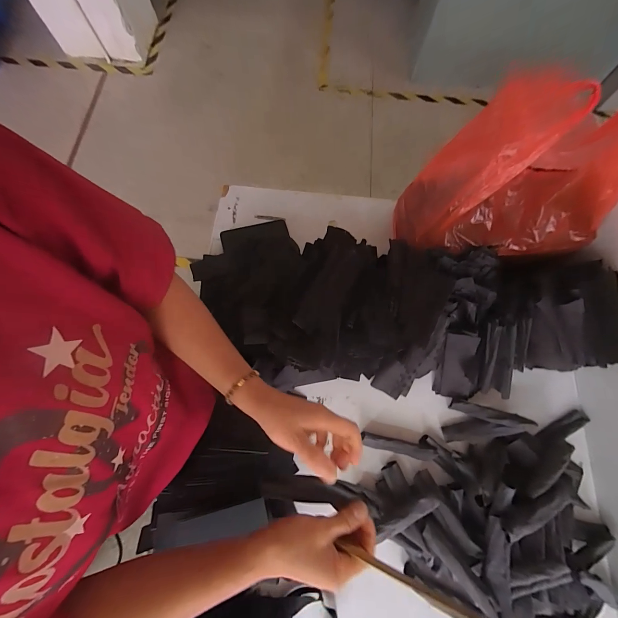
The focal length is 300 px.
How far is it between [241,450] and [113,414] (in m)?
0.354

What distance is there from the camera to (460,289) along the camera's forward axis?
590 millimetres

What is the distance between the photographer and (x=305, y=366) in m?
0.539

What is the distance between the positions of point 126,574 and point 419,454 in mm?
498

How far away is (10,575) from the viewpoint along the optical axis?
20.0 centimetres

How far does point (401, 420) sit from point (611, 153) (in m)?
0.575

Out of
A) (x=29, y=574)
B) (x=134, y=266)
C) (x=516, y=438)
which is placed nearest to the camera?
(x=29, y=574)

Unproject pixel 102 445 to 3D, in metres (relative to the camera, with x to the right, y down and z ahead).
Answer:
(-0.176, 0.116, 0.252)

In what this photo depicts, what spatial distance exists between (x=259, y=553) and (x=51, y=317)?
0.302 meters

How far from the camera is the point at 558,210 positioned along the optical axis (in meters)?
0.550

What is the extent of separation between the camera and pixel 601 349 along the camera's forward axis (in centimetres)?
55.9

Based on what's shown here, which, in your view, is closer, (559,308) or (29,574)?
(29,574)

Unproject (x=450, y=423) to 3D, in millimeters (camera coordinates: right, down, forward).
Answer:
(300, 243, 627)

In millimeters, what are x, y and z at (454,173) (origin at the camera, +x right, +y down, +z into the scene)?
(297, -277, 605)

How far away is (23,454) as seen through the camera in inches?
7.87

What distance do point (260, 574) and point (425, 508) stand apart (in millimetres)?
350

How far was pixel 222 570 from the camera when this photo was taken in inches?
12.33

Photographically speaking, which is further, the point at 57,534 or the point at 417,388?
the point at 417,388

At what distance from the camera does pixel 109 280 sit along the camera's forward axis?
0.893 ft

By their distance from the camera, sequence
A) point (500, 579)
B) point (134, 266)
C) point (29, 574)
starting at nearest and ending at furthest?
1. point (29, 574)
2. point (134, 266)
3. point (500, 579)

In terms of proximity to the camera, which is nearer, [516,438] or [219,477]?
[219,477]

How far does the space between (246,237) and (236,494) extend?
0.551 meters

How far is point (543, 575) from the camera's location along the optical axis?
47.0cm
